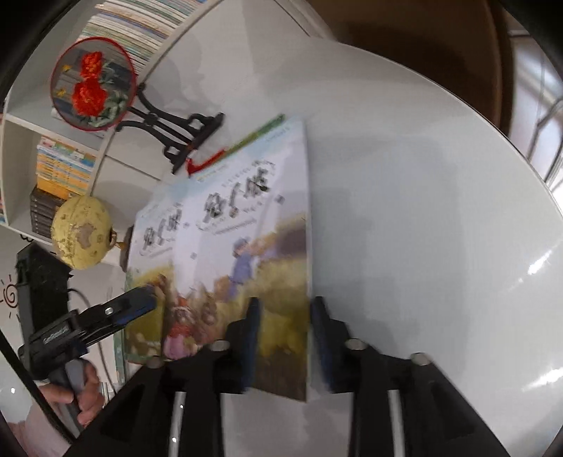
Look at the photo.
For this image, determine the depth of the spot at pixel (446,373). Answer in centimeters. Leave out the unit.
7.2

I'm wondering how far the spot at pixel (181,308) is from the spot at pixel (297,166). Answer in centimeters. Leave out the unit.
16.5

Can you tell me which is farther away, the spot at pixel (297,166) or the spot at pixel (291,430)?
spot at pixel (297,166)

Find the depth of the spot at pixel (190,191). Answer in centimeters. Leave out the unit.
24.1

Say the depth of the spot at pixel (343,383). Answer in centimeters. Leave out the unit.
6.6

